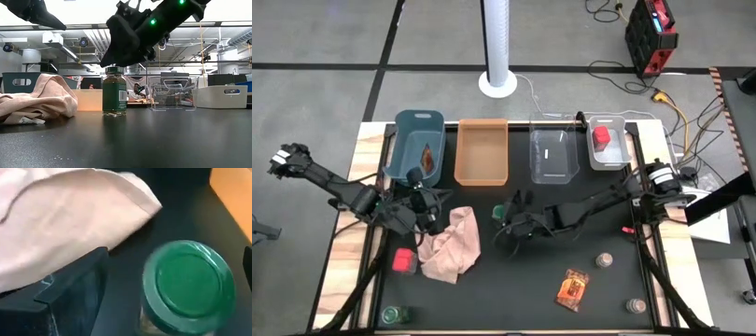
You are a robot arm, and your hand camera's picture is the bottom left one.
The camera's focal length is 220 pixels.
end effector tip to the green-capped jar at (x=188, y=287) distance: 1.4 cm.
